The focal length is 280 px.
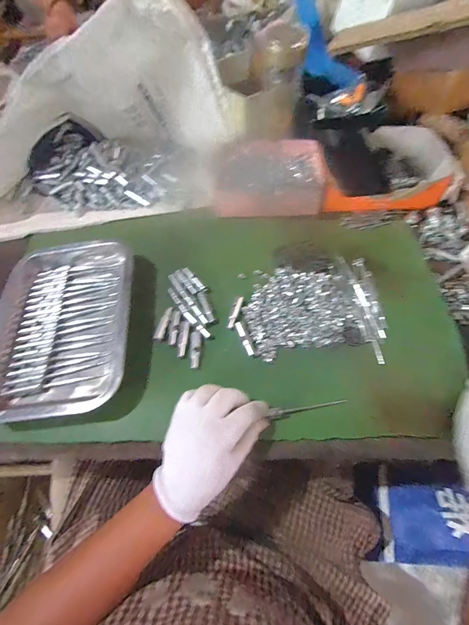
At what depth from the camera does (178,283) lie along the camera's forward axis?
1.394 feet

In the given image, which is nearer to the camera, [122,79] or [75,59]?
[75,59]

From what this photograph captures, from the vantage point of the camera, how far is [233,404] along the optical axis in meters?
0.306

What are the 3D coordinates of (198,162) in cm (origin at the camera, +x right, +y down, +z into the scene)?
(-7.3, -30.3, 57.0)

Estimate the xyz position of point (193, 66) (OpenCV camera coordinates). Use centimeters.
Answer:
(-7.0, -42.8, 49.2)

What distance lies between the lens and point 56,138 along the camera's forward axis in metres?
0.548

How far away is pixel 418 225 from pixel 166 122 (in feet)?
1.673

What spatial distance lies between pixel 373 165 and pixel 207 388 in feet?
1.652

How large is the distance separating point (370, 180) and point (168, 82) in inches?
16.28

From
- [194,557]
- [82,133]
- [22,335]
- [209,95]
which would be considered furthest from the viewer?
[82,133]

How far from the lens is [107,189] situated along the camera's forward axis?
523mm

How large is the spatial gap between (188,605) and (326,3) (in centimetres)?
89.0

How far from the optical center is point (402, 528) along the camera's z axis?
482 mm

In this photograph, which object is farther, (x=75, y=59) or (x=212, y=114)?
(x=212, y=114)

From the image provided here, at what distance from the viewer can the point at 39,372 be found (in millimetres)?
373

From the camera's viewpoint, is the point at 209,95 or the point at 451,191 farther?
the point at 209,95

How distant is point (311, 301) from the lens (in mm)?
401

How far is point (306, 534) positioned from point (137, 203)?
1.924 feet

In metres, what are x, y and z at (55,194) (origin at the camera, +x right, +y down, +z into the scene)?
(-0.335, -0.221, 0.531)

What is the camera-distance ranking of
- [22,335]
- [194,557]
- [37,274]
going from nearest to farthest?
[194,557]
[22,335]
[37,274]

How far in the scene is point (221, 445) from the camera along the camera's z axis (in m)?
0.278

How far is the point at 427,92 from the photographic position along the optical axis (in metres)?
0.446

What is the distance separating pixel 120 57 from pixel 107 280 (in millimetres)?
362
